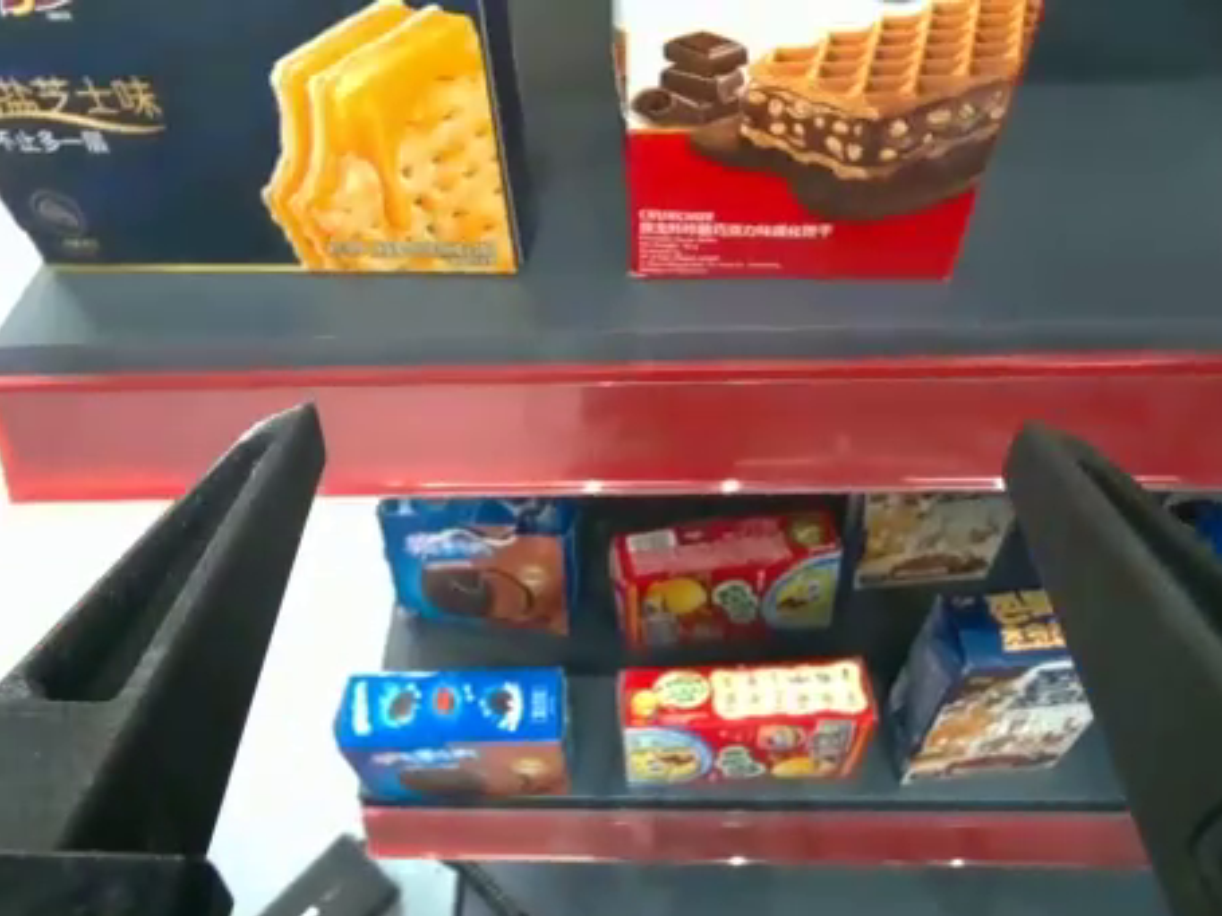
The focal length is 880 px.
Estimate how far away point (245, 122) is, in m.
0.25
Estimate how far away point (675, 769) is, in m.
0.55
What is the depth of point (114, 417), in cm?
26.7
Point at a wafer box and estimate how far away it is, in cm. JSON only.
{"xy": [202, 132], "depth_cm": 24.9}
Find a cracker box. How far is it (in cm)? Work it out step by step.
Position in the image: (734, 723)
Opposite edges: (625, 728), (875, 718)
Apparent size = √((875 - 625)² + (728 - 718)²) = 250 px
True size ≈ 14.8 cm
Distance = focal length · true size / apparent size = 880 · 14.8 / 250 = 52.1 cm
